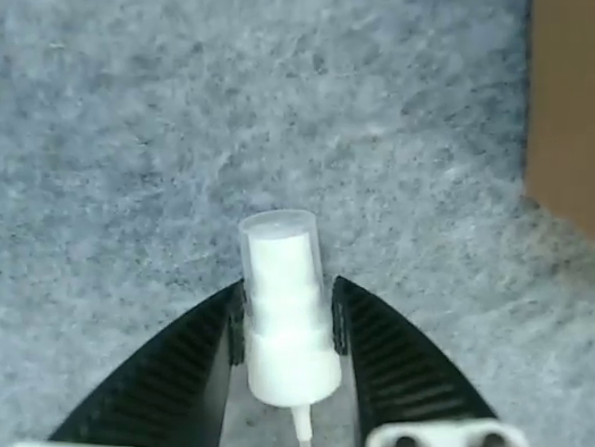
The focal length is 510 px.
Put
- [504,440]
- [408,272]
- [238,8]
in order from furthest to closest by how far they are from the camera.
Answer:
[408,272] → [238,8] → [504,440]

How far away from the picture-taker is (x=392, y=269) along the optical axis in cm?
12.6

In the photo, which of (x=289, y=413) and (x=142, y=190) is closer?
(x=142, y=190)

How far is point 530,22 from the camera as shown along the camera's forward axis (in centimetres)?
10.6

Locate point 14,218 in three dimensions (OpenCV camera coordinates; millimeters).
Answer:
(-69, -1, 122)

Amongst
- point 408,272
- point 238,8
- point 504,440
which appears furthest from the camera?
point 408,272

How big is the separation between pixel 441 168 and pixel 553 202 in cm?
2.4

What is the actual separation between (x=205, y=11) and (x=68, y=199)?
0.177 ft

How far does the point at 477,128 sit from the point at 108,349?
107 mm

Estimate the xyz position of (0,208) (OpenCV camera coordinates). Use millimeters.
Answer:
(-71, -4, 121)

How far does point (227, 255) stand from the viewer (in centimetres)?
12.5

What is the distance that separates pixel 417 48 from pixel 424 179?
2.9 cm

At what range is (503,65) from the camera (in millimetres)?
110

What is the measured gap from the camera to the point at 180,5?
10.6cm

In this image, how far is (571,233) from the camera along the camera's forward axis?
12.3cm

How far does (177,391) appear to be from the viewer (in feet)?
0.297

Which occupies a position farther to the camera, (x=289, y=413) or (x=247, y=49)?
(x=289, y=413)

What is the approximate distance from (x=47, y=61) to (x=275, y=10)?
0.167 feet

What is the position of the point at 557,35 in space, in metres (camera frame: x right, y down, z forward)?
(0.047, -0.034, 0.095)

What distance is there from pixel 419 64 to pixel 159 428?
3.42 inches

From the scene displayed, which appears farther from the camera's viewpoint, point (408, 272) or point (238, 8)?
point (408, 272)

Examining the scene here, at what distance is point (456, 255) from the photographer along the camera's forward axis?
0.125 m

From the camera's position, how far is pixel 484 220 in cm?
12.2
